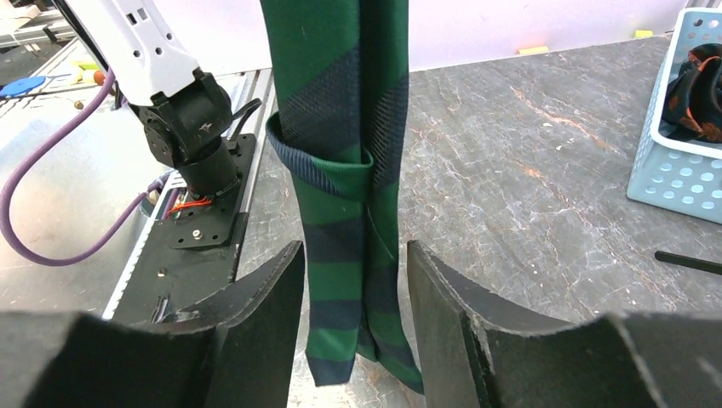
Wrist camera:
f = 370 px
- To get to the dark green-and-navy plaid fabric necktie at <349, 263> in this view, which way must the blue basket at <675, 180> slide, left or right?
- Left.
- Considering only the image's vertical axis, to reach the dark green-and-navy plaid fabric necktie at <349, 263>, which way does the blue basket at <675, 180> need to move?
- Down.
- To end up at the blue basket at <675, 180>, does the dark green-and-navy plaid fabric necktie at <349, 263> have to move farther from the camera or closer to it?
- Farther.
